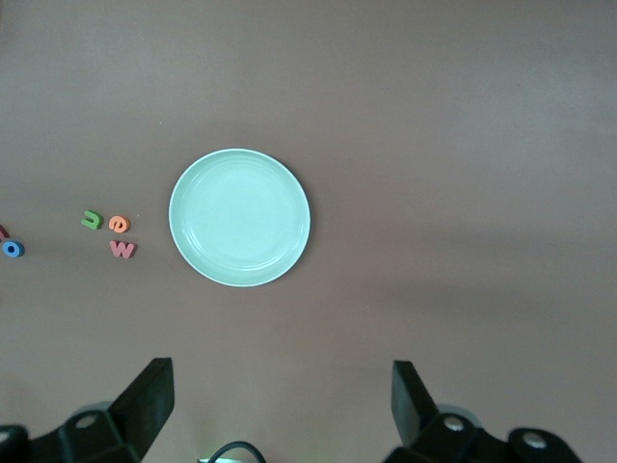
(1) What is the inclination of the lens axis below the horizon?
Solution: about 76 degrees
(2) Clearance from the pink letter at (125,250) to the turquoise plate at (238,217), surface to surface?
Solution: about 7.1 cm
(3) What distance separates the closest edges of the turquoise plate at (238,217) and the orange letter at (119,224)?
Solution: about 7.1 cm
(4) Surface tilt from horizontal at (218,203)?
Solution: about 2 degrees
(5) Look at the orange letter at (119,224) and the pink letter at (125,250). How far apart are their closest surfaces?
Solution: about 1.6 cm
